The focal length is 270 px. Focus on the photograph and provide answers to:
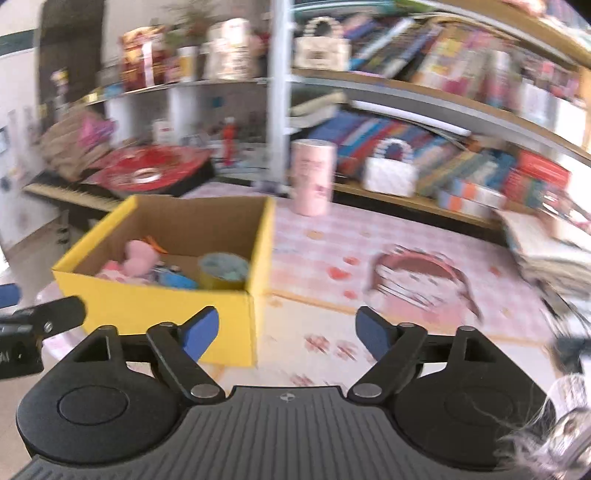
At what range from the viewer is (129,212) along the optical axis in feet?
1.295

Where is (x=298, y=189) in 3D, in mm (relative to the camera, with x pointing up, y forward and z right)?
(121, 599, 30)

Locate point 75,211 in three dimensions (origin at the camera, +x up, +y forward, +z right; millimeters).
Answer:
(103, 665, -643)

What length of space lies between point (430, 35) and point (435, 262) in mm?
552

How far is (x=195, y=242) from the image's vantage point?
1.462ft

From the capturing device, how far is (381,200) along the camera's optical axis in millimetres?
670

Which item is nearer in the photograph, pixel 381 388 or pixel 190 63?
pixel 381 388

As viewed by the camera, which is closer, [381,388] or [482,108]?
[381,388]

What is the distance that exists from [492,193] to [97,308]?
2.693 ft

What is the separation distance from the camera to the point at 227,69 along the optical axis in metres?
0.580

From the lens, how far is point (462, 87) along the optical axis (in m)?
0.498

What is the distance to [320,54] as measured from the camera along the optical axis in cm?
52.7

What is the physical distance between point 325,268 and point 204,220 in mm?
214

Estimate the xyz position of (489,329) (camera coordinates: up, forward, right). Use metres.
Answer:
(-0.133, 0.330, 0.322)

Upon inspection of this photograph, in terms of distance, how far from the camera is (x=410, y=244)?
53.6 cm

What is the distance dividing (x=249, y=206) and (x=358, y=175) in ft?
1.358

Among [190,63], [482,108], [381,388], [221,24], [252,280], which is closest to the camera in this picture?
[381,388]

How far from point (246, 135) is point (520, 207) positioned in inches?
36.15

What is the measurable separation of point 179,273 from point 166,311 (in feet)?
0.421

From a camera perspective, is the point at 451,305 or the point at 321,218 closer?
the point at 451,305

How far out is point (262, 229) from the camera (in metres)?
0.318

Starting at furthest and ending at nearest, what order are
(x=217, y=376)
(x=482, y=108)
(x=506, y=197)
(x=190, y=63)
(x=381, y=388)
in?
(x=190, y=63)
(x=506, y=197)
(x=482, y=108)
(x=217, y=376)
(x=381, y=388)

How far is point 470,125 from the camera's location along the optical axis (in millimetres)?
599
